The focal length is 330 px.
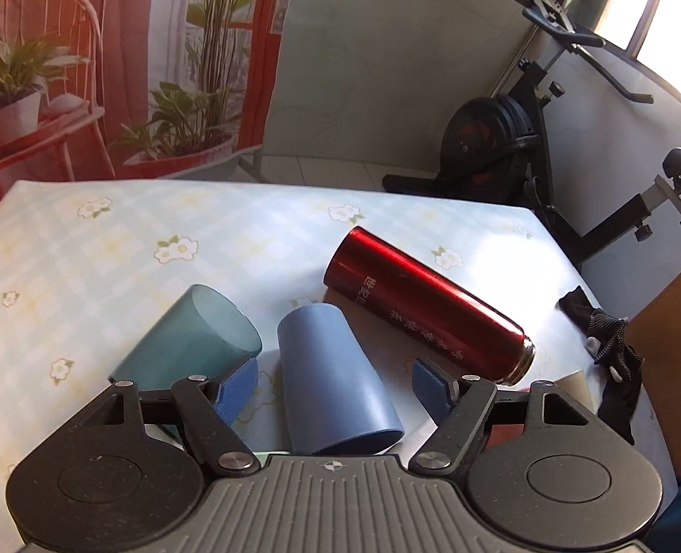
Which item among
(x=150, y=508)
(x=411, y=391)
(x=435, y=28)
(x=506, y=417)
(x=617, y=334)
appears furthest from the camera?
(x=435, y=28)

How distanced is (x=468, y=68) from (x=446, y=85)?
0.451 ft

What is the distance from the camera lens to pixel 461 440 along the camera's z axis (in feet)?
0.218

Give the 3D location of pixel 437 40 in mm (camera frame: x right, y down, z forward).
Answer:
(387, -943, 1049)

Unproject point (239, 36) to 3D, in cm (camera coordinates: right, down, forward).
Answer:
(-25.2, -60.8, 65.8)

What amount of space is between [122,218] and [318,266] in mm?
226

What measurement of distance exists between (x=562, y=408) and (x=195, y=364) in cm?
18.0

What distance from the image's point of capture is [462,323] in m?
0.267

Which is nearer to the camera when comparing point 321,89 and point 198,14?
point 198,14

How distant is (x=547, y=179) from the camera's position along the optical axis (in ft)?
2.860

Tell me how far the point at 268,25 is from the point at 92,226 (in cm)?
72.8

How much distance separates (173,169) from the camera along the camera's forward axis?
31.60 inches

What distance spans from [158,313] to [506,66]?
160.1 cm

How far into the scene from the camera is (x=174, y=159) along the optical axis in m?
0.786

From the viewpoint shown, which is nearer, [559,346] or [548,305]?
[559,346]

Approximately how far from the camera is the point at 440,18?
0.969 m

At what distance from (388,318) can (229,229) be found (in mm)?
186

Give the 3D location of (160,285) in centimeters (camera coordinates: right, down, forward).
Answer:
(-16.1, 0.8, 26.9)

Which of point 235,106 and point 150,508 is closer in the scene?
point 150,508

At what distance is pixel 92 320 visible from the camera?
0.226 meters

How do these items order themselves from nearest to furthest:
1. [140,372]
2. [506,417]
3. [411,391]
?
1. [506,417]
2. [140,372]
3. [411,391]

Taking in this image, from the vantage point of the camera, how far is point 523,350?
25.5cm

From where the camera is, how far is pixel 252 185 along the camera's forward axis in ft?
1.319
